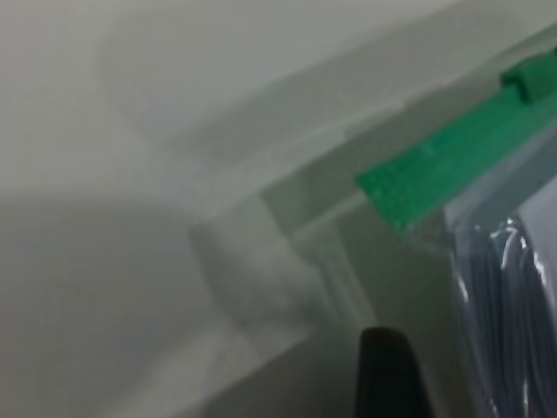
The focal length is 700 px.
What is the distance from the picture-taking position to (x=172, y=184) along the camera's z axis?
0.126 m

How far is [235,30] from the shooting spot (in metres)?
0.138

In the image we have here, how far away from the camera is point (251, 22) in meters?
0.140

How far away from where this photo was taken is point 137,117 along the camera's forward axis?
0.412 feet

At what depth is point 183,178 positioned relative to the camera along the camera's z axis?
0.128 m

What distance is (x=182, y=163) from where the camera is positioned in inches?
5.04

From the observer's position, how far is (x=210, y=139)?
0.432 feet

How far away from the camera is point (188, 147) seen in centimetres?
12.9

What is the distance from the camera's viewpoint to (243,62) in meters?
0.138
